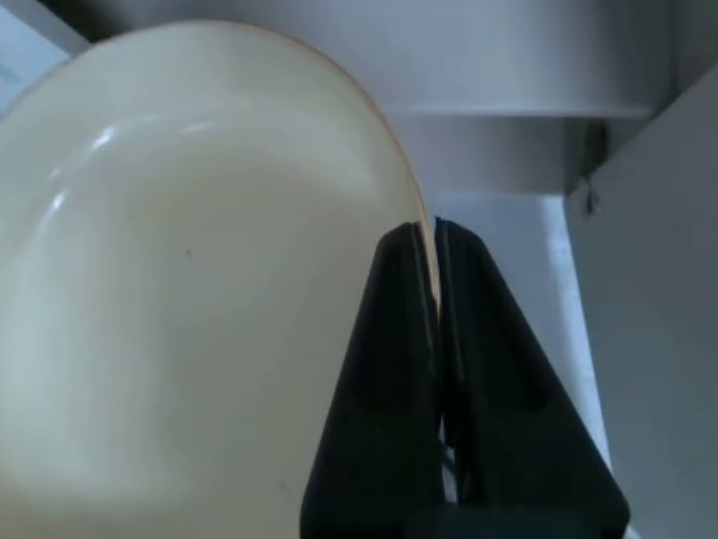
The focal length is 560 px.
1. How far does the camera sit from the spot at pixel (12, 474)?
~16.3 centimeters.
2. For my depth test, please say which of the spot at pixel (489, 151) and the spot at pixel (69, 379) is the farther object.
The spot at pixel (489, 151).
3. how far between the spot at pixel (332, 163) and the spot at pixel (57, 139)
~8.9 centimeters.
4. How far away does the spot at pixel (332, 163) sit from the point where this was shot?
~15.6 centimeters.
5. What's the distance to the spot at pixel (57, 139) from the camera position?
~17.6 centimeters.
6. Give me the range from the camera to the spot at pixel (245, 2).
~41.0 centimeters.
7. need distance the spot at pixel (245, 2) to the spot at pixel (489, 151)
~31.9 centimeters.
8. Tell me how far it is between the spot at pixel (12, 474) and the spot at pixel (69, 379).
~2.9 centimeters.
